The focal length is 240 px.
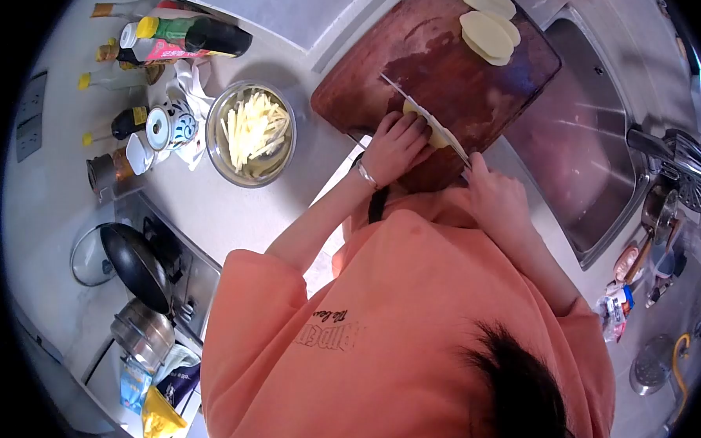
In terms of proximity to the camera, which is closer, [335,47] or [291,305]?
[291,305]

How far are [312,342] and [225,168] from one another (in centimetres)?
35.4

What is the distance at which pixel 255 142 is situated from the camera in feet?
1.28

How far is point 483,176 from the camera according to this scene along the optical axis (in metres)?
0.24

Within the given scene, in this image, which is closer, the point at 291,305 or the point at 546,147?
the point at 291,305

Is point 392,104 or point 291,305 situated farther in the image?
point 392,104

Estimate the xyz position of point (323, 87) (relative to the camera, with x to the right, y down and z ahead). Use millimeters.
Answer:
(-46, -207, 340)

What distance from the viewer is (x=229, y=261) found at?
0.30 m

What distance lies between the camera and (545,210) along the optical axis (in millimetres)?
385

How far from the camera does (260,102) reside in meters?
0.36

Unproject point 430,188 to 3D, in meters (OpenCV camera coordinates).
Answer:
(0.131, -0.050, 0.383)

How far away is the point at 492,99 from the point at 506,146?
0.11m

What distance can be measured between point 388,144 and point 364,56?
0.15m

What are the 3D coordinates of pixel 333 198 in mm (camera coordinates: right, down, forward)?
(-26, -31, 365)

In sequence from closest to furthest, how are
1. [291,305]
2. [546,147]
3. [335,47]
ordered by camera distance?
[291,305] < [335,47] < [546,147]

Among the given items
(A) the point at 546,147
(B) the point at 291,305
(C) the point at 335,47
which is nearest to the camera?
(B) the point at 291,305

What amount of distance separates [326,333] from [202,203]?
0.49 metres

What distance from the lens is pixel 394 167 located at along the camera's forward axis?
1.076ft

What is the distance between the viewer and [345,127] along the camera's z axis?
36.5 centimetres

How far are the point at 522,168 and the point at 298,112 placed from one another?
0.43 metres

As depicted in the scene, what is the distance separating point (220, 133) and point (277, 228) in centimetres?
23.2

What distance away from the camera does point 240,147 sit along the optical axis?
0.40 metres

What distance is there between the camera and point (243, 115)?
369 mm
